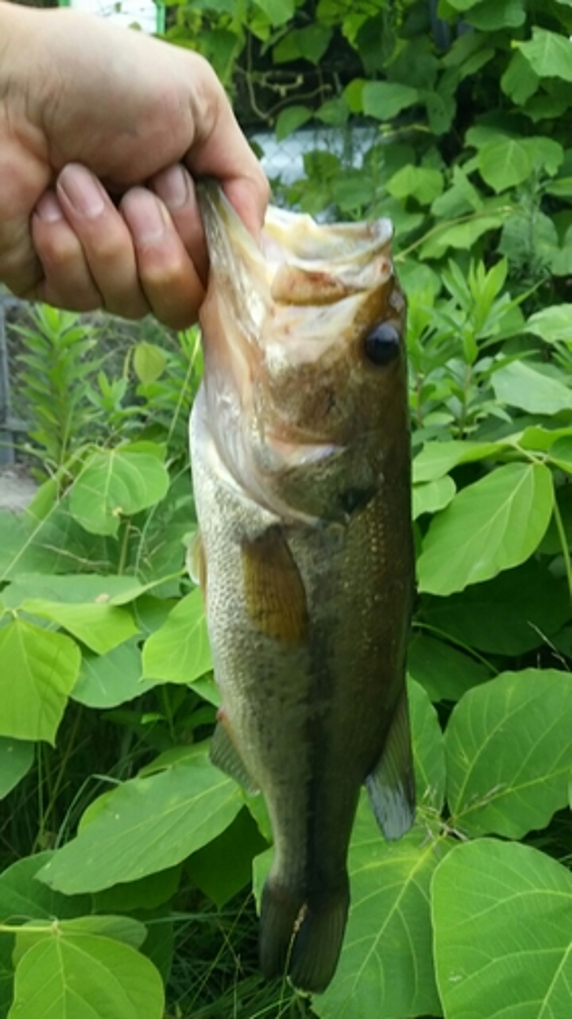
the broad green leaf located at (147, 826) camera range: 757 mm
